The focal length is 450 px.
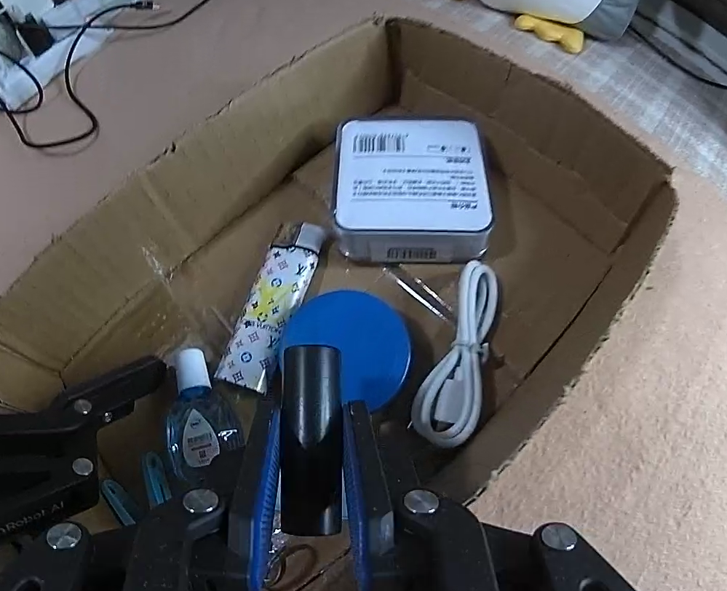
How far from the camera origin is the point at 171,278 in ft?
0.689

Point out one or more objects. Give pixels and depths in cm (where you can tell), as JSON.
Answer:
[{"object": "patterned lighter", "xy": [272, 322], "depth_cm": 18.3}, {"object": "white cable", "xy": [459, 362]}, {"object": "cardboard box", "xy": [606, 297]}, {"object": "short black cylinder", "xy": [309, 438], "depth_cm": 11.0}, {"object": "blue round tin", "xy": [346, 352]}, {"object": "small blue bottle", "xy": [199, 429], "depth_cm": 15.6}]

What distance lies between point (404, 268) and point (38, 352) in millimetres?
180

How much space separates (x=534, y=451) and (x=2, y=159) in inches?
17.00

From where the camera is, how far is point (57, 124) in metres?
0.287

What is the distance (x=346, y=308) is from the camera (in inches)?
6.84

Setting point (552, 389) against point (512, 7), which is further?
point (512, 7)

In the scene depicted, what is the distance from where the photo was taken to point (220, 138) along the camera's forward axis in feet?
0.606

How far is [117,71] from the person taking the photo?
0.309m

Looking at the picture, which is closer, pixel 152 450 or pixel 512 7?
pixel 152 450

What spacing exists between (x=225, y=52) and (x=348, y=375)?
27.4 cm

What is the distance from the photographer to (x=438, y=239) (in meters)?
0.183

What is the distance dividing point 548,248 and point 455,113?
0.085m

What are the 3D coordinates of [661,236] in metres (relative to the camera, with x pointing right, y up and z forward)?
(0.106, 0.021, 0.133)

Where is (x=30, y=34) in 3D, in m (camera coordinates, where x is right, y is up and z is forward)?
(-0.309, 0.256, 0.288)

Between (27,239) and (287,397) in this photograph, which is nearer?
(287,397)

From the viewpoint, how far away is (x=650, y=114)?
0.250 metres

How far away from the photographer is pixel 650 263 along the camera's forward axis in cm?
12.8
